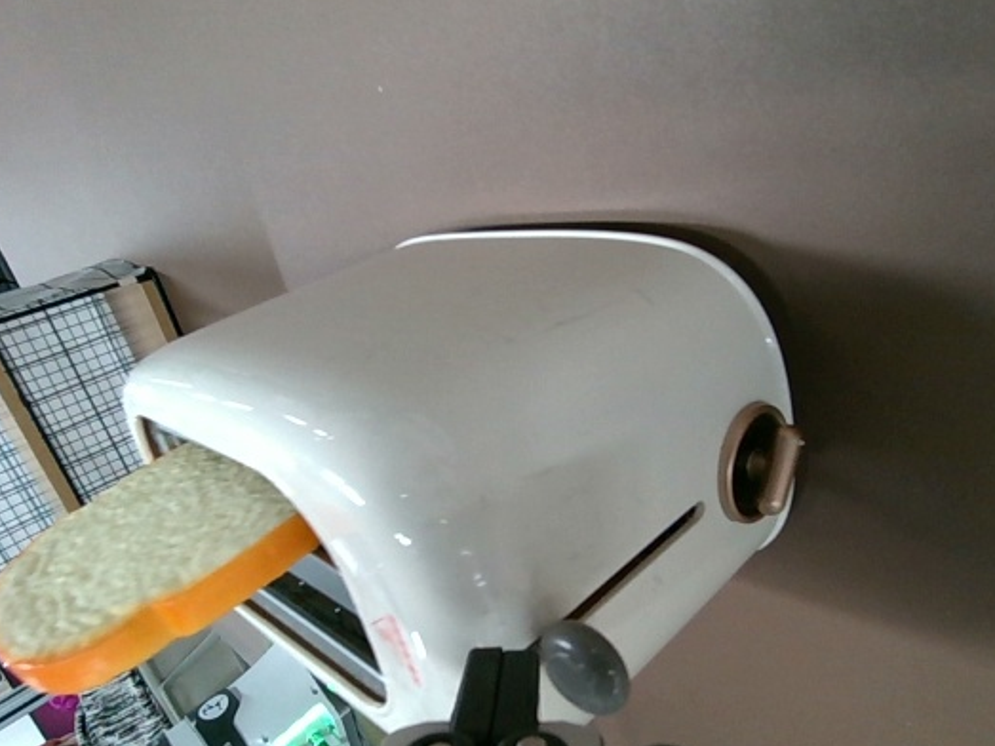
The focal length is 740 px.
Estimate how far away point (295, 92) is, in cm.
40.3
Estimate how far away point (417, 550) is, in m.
0.169
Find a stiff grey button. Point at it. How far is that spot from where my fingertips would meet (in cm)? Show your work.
Where the fingertips would meet: pixel (510, 674), depth ≈ 15.5 cm
Stiff grey button: pixel (583, 667), depth ≈ 16.7 cm
Ahead = object depth − fingertip depth = 16.7 − 15.5 = 1.2 cm
Right of the fingertips ≈ 1.6 cm
Down from the fingertips ≈ 0.3 cm
Straight-line distance = √(ahead² + right² + down²) = √(1.2² + 1.6² + 0.3²) = 2.0 cm
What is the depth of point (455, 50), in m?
0.307
